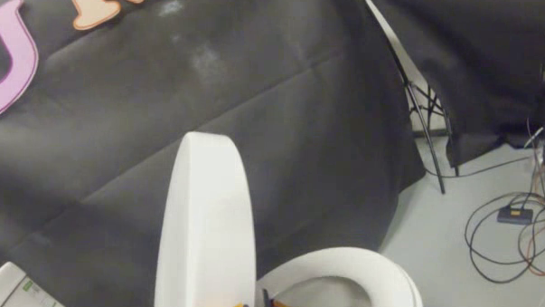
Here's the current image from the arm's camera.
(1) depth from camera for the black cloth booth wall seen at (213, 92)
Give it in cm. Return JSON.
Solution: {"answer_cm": 68.4}
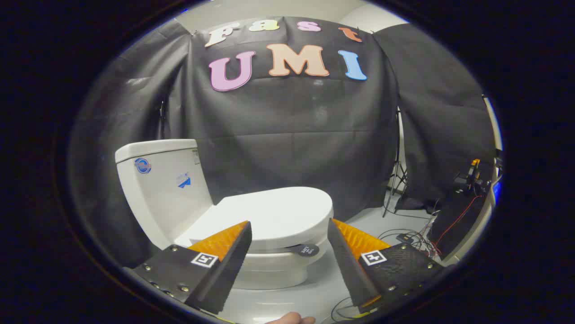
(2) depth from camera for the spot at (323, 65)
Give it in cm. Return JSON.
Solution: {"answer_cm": 67.0}
